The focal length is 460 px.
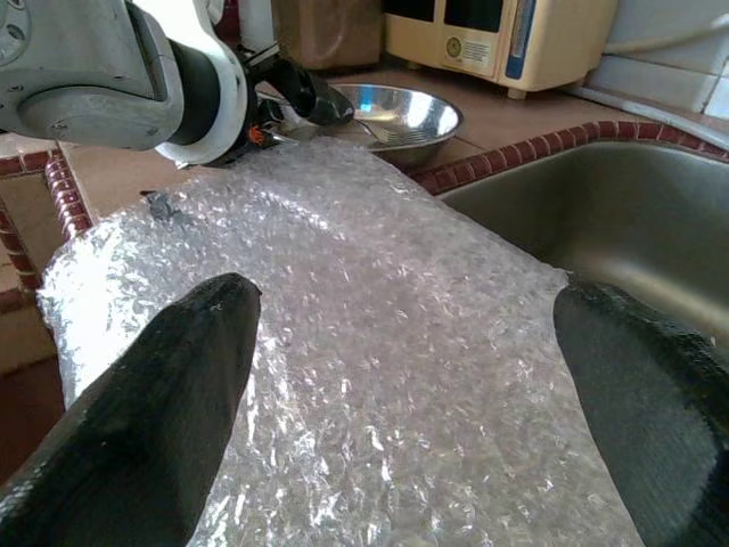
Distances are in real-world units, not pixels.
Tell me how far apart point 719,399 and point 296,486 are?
0.338 ft

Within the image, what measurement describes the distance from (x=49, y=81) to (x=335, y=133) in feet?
0.626

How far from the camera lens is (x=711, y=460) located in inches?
2.23

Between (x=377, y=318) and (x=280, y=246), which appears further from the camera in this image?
(x=280, y=246)

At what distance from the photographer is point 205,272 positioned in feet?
0.667

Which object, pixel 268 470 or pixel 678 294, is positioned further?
pixel 678 294

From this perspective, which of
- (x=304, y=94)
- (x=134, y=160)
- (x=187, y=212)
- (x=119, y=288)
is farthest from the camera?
(x=134, y=160)

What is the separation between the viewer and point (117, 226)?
227mm

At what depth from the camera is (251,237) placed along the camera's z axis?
22.2 cm

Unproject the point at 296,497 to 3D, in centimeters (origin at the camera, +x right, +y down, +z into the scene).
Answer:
(-1.8, 6.3, 12.4)

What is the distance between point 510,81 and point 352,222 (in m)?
0.315

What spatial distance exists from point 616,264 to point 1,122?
50.8cm

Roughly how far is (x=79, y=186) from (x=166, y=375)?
0.312 meters

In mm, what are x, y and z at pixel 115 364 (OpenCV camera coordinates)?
(-36, 14, 66)

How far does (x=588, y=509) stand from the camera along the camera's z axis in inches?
4.58

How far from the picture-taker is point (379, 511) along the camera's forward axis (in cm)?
11.9

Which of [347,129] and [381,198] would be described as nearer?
[381,198]

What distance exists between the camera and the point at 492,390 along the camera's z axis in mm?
147

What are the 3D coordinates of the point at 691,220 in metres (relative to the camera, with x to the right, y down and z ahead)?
(0.308, -0.044, 0.421)

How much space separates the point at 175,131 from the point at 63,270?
0.090 meters

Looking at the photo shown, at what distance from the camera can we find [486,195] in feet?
1.223

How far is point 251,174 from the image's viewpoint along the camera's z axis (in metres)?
0.263

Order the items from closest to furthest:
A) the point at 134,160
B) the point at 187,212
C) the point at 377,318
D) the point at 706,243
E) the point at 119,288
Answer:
the point at 377,318 → the point at 119,288 → the point at 187,212 → the point at 134,160 → the point at 706,243
